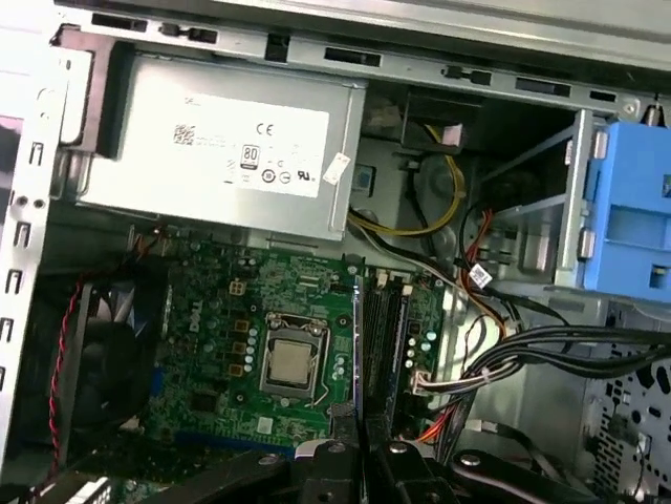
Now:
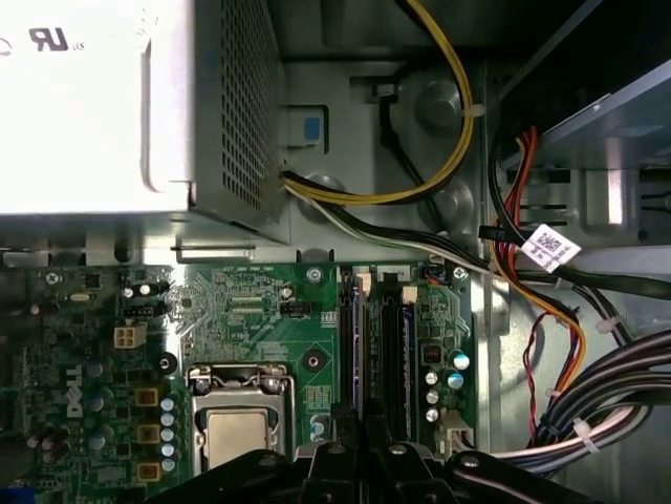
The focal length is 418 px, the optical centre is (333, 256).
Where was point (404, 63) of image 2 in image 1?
[426, 151]
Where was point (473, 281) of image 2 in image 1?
[447, 290]
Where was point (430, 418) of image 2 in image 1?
[407, 365]
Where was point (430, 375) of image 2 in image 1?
[411, 340]
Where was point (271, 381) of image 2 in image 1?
[315, 329]
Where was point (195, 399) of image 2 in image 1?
[269, 332]
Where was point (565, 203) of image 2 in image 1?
[511, 251]
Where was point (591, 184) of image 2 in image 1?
[530, 243]
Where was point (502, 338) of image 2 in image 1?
[459, 327]
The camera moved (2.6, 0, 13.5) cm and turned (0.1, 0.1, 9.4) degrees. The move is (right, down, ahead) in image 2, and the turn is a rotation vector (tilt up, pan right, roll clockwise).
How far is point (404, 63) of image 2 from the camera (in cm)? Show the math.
Same point in image 1: (426, 151)
Lens distortion: small
Corrected for the turn = (426, 151) rotated by (-0.1, -0.1, -9.4) degrees = (407, 138)
Disparity in y = 138 - 63 = 75 px
Pixels from centre = 138 - 256 = -118 px
Depth = (focal length * move down - pixels from centre * move ahead) / disparity = (418 * 0 - (-118) * 13.5) / 75 = (0 - (-1593)) / 75 = 1593 / 75 = 21.2 cm
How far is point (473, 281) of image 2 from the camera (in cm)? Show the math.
Same point in image 1: (447, 290)
Lens distortion: small
Corrected for the turn = (447, 290) rotated by (-0.1, -0.1, -9.4) degrees = (450, 272)
Disparity in x = 450 - 473 = -23 px
Pixels from centre = 450 - 333 = 117 px
Depth = (focal length * move right - pixels from centre * move ahead) / disparity = (418 * 2.6 - 117 * 13.5) / (-23) = (1086.8 - 1579.5) / (-23) = -492.7 / (-23) = 21.4 cm
